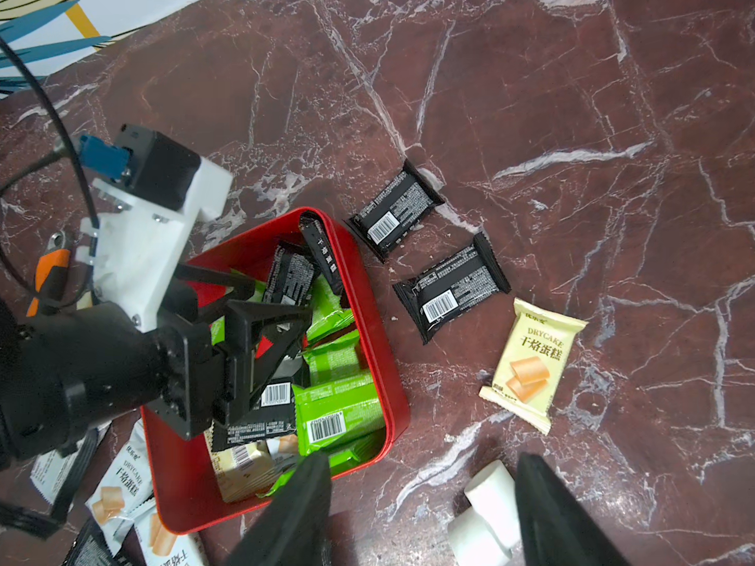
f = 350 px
* **the single white pipe elbow located at (482, 532) position wrt fingertips (mm; use signs: + is right and up and forward):** 40, -164, 76
* **depth at the cookies located at (337, 419) (mm):** 264
* **lateral correction for the cookies located at (337, 419):** left
